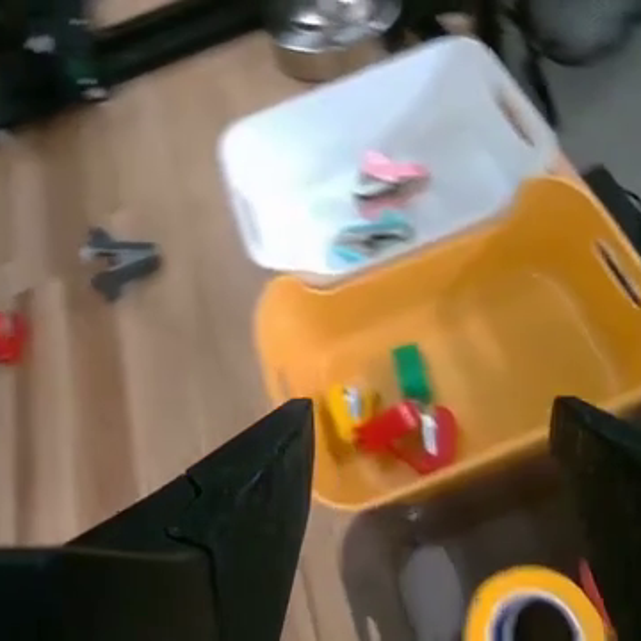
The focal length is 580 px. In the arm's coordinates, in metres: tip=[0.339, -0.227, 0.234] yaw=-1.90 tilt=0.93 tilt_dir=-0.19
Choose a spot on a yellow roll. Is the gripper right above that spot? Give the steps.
Yellow roll: at (536, 613)
Spot straight below the gripper: (487, 586)
Gap right in the picture ≈ 0.023 m
Gap up in the picture ≈ -0.018 m
Picture right, in the arm's axes = (cos(yaw), sin(yaw)) = (cos(-1.90), sin(-1.90)) = (-0.323, -0.946)
Picture up, in the arm's axes = (-sin(yaw), cos(yaw)) = (0.946, -0.323)
Move = gap right · picture right + gap up · picture up = 0.023 · (-0.323, -0.946) + (-0.018) · (0.946, -0.323) = (-0.024, -0.016) m
Target = tip + move = (0.339, -0.227) + (-0.024, -0.016) = (0.315, -0.243) m
Length of the move = √((-0.024)² + (-0.016)²) = 0.029 m
Lined up (within 0.02 m)? 0.029 ≥ 0.02, so no
